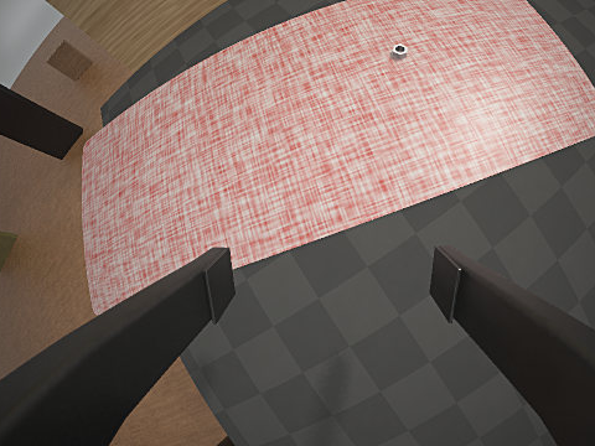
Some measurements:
> quick q: the nut at pixel (x=399, y=48) farther from cam than point (x=531, y=264)?
Yes.
> Depth estimate for point (x=469, y=354), please. Round it.
Roughly 18 centimetres.
> How far is point (x=180, y=224) to the nut at pixel (x=399, y=48)? Round it.
Roughly 27 centimetres.
